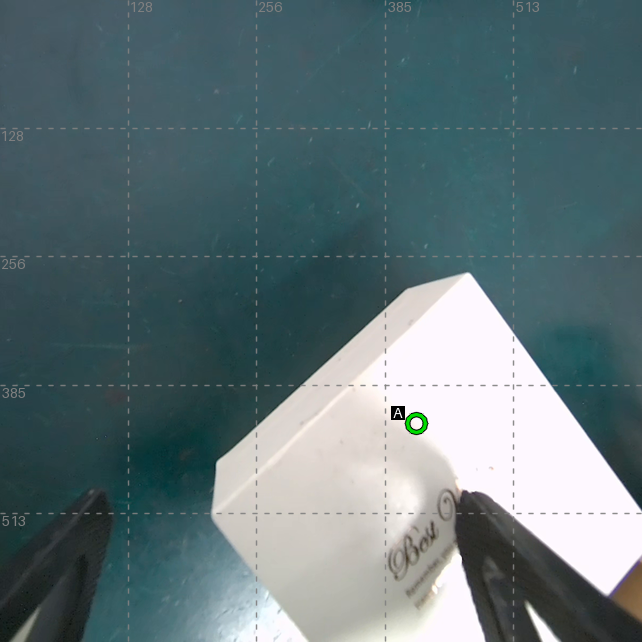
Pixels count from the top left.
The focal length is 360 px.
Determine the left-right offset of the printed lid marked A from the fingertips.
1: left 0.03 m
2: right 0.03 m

2

